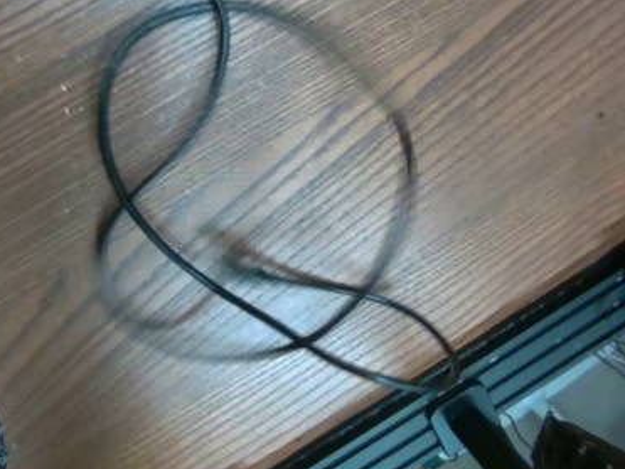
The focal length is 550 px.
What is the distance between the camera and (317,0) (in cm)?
28.1

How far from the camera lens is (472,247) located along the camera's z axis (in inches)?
14.60

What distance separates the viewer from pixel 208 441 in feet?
1.186

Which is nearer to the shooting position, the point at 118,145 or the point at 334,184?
the point at 118,145

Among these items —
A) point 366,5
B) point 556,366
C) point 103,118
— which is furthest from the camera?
point 556,366

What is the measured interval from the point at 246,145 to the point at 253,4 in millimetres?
71

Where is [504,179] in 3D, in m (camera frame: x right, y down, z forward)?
(0.122, -0.035, 0.359)

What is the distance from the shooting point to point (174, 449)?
0.355m

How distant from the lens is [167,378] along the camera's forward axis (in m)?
0.334

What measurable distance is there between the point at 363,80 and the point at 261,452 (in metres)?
0.258

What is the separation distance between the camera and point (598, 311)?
0.406 m

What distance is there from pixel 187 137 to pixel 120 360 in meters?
0.140

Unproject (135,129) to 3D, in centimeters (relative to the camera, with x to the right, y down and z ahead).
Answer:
(-9.0, -5.3, 27.4)

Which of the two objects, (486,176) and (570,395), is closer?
(486,176)

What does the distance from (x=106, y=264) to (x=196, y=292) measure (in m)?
0.054

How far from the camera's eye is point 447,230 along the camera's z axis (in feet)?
1.178

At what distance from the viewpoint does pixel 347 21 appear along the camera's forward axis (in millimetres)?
290

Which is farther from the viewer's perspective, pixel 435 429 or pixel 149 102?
pixel 435 429

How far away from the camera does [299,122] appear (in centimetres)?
30.1

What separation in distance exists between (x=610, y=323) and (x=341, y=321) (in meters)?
0.208

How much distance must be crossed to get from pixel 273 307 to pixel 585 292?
0.732ft

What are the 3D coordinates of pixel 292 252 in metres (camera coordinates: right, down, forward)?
(-0.013, 0.011, 0.329)

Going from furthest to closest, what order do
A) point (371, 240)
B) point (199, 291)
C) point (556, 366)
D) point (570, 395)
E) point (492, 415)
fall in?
1. point (570, 395)
2. point (556, 366)
3. point (492, 415)
4. point (371, 240)
5. point (199, 291)
